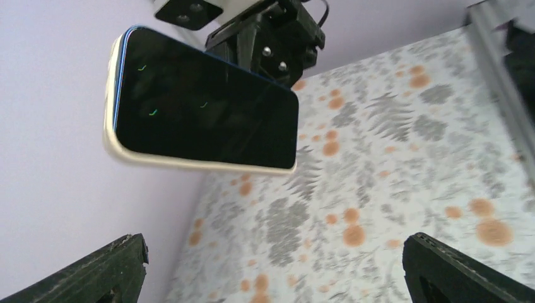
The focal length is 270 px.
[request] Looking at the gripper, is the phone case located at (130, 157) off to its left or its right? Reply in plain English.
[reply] Measured against the claw, the phone case located at (130, 157) lies left.
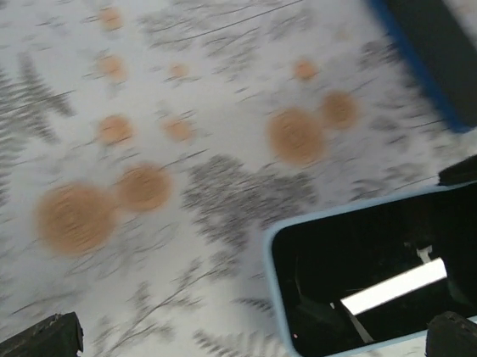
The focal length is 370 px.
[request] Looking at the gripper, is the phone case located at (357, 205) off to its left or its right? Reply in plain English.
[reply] Measured against the claw, the phone case located at (357, 205) lies right.
